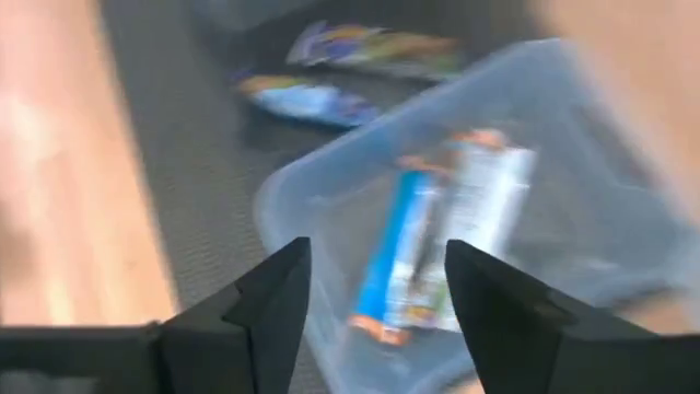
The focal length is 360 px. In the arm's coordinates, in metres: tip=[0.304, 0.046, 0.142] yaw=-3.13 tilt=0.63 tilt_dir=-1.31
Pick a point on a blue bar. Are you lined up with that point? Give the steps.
Blue bar: pixel (396, 246)
Going straight down, the gripper lands at: (401, 273)
Offset right in the image ≈ -0.003 m
Offset up in the image ≈ 0.017 m
Image right, in the arm's axes = (cos(yaw), sin(yaw)) = (cos(-3.13), sin(-3.13)) = (-1.000, -0.012)
Image up, in the arm's axes = (-sin(yaw), cos(yaw)) = (0.012, -1.000)
Move = offset right · image right + offset up · image up = -0.003 · (-1.000, -0.012) + 0.017 · (0.012, -1.000) = (0.003, -0.017) m
Target = tip + move = (0.304, 0.046) + (0.003, -0.017) = (0.307, 0.029) m
Length of the move = √(0.003² + (-0.017)²) = 0.017 m
Lined up (within 0.02 m)? 0.017 < 0.02, so yes
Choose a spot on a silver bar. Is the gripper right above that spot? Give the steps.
Silver bar: pixel (476, 219)
Going straight down, the gripper lands at: (401, 273)
Offset right in the image ≈ 0.050 m
Offset up in the image ≈ 0.034 m
Image right, in the arm's axes = (cos(yaw), sin(yaw)) = (cos(-3.13), sin(-3.13)) = (-1.000, -0.012)
Image up, in the arm's axes = (-sin(yaw), cos(yaw)) = (0.012, -1.000)
Move = offset right · image right + offset up · image up = 0.050 · (-1.000, -0.012) + 0.034 · (0.012, -1.000) = (-0.050, -0.035) m
Target = tip + move = (0.304, 0.046) + (-0.050, -0.035) = (0.254, 0.011) m
Length of the move = √((-0.050)² + (-0.035)²) = 0.061 m
Lined up (within 0.02 m)? 0.061 ≥ 0.02, so no
